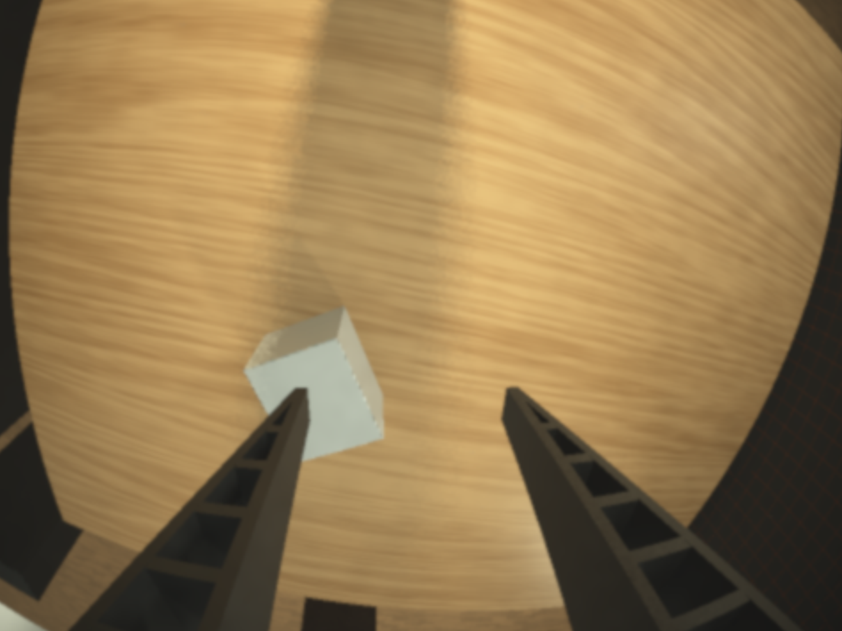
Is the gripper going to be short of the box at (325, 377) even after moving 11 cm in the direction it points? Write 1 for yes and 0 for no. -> 0
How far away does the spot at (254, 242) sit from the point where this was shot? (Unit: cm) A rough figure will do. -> 26 cm
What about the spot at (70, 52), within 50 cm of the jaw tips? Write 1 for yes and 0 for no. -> 1
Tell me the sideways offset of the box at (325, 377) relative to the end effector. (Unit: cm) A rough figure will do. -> left 4 cm
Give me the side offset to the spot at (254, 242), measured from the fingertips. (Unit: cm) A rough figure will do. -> left 9 cm
